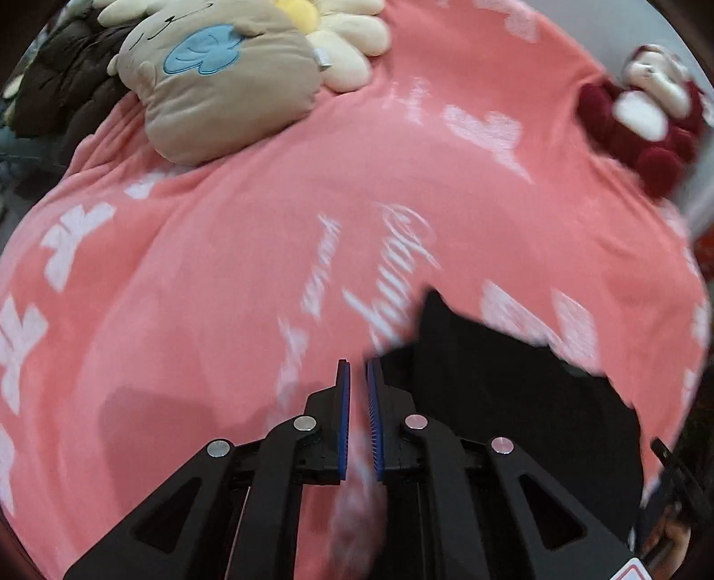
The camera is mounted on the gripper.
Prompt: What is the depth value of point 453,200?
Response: Maybe 30.0 cm.

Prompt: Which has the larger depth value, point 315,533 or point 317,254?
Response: That would be point 317,254.

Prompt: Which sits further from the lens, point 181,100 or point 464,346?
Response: Farther: point 181,100

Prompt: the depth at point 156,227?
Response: It's 23.3 cm away.

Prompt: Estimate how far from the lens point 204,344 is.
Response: Roughly 16.4 cm.

